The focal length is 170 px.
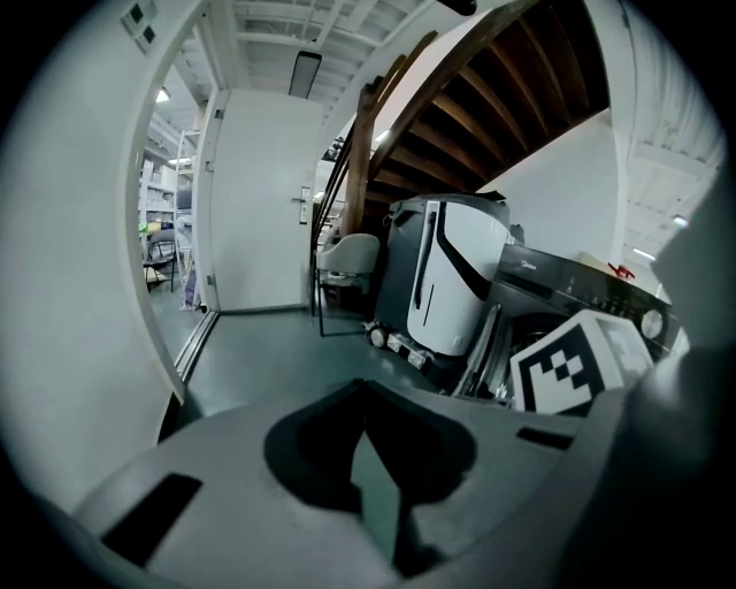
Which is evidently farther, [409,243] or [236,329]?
[236,329]

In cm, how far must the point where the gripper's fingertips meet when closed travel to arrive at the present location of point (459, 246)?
82.5

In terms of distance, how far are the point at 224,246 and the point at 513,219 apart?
272.6 cm

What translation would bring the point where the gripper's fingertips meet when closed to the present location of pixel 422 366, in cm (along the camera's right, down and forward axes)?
(34.2, 38.4, 87.8)

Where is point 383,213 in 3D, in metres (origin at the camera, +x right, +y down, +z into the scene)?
(0.229, -1.030, 2.058)

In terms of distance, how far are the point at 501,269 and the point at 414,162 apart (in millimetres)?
1374

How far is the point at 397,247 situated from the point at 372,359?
0.747 m

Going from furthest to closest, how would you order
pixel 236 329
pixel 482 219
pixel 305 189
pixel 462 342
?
pixel 305 189
pixel 236 329
pixel 462 342
pixel 482 219

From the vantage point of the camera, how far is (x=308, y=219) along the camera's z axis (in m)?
1.451

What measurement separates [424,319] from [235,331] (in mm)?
1383

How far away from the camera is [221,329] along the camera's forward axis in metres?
1.146

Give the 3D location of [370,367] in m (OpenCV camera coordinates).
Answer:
(0.035, 0.461, 1.050)

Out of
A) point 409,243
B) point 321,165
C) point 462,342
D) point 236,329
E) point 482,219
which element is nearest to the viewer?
point 482,219

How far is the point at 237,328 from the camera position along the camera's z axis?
3.976ft

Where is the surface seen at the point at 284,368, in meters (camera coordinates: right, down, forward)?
(-0.482, 0.442, 0.938)

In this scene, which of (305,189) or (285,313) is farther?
(285,313)

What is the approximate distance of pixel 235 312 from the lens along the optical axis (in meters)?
1.392

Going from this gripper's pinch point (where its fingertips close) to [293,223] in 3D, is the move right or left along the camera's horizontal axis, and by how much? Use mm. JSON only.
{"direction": "left", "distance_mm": 635}

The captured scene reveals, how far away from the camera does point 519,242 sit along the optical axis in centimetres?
112.9

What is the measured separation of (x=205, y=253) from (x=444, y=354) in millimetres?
1901

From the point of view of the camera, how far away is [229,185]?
3.342ft

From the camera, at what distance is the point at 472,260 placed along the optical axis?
725 mm

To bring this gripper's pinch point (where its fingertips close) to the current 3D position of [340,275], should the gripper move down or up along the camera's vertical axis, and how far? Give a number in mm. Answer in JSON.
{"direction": "up", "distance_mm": 206}

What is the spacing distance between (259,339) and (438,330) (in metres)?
1.205

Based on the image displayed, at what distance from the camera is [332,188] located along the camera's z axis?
2159mm

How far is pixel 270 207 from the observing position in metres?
1.247

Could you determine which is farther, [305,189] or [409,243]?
[305,189]
